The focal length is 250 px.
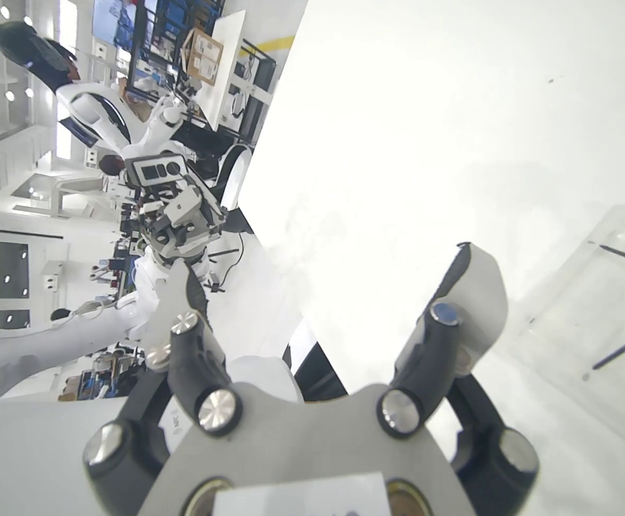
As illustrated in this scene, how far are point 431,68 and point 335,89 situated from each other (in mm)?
179

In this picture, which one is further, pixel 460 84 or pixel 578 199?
pixel 460 84

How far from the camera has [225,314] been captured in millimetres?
2708

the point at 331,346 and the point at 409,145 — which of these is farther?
the point at 331,346

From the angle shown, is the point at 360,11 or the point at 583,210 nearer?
the point at 583,210

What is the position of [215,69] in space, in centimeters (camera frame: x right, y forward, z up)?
(-58.0, 139.9, 115.0)

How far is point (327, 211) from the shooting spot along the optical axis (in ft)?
1.216

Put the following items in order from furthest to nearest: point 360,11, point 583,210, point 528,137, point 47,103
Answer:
point 47,103 → point 360,11 → point 528,137 → point 583,210

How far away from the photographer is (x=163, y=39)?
10.524ft

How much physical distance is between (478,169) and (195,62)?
1.761 m

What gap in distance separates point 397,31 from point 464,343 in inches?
15.67

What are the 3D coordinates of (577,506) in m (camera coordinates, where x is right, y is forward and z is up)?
(0.169, 0.149, -0.159)

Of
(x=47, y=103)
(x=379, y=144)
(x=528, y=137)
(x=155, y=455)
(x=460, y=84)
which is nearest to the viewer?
(x=155, y=455)

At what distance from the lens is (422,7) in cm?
27.1

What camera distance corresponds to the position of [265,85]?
6.955 feet

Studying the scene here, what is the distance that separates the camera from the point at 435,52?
25.2 cm

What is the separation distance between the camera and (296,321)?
157.9 cm

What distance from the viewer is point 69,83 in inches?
48.56

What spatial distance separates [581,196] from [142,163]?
433 millimetres

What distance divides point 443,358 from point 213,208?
24.4 centimetres

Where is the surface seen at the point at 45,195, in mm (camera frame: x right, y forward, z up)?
(-4613, 4114, 1085)

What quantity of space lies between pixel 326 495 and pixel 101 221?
598.0 centimetres

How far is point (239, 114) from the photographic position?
2642 millimetres
